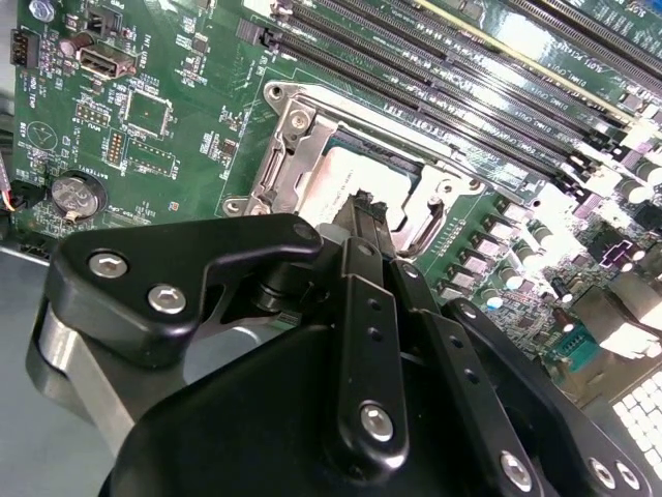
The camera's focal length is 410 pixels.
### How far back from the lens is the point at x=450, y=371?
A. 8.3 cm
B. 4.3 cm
A

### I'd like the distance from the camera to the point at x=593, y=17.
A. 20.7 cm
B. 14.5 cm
B

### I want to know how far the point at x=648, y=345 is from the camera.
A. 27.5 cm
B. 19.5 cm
B

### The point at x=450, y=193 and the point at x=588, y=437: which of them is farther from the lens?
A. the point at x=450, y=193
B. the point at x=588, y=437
A

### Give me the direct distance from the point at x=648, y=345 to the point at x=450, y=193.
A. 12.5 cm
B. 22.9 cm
A

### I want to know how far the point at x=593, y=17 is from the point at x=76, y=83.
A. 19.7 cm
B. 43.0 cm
A

